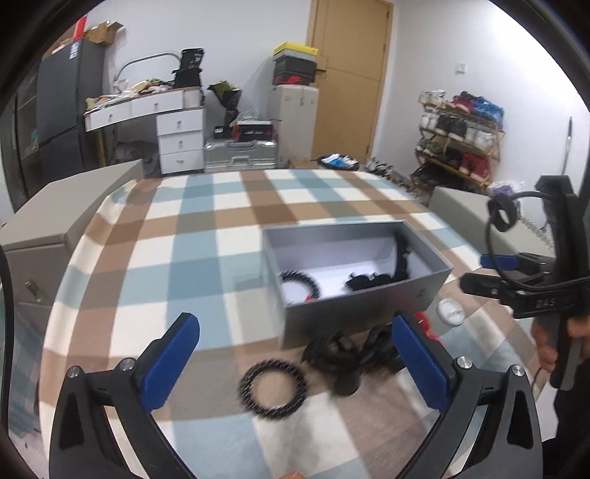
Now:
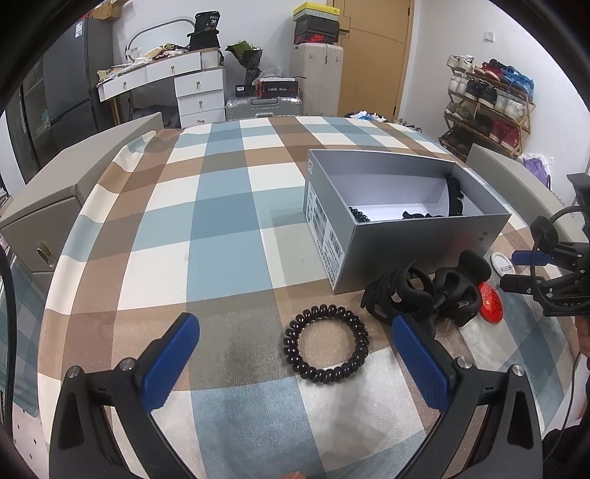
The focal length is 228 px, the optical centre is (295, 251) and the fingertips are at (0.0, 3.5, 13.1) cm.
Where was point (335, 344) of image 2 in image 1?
[281, 389]
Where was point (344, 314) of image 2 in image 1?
[288, 367]
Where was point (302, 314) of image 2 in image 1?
[255, 365]
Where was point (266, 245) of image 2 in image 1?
[228, 308]
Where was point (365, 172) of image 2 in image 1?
[316, 242]
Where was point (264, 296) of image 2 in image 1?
[225, 351]
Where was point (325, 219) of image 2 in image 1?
[272, 292]
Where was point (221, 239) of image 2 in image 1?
[192, 301]
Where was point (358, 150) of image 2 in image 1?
[310, 222]
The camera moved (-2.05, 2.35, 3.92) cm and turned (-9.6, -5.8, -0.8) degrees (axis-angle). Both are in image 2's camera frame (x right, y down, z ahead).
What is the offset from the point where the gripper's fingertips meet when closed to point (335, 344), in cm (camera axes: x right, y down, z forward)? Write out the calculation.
In image 1: (281, 389)
Lens distortion: too large to triangulate
Depth: about 13.0 cm
Right of the camera: about 2.5 cm
Down from the camera: about 5.7 cm
Offset = (right, down, depth) - fingertips = (2.5, 5.7, 13.0) - (0.0, 3.5, 13.1) = (2.5, 2.2, -0.1) cm
Between the fingers? no
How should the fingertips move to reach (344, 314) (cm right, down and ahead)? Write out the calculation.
In image 1: (288, 367)
Lens distortion: too large to triangulate
Depth: about 13.9 cm
Right of the camera: about 3.2 cm
Down from the camera: about 4.0 cm
Offset = (right, down, depth) - fingertips = (3.2, 4.0, 13.9) - (0.0, 3.5, 13.1) = (3.2, 0.5, 0.8) cm
Between the fingers? maybe
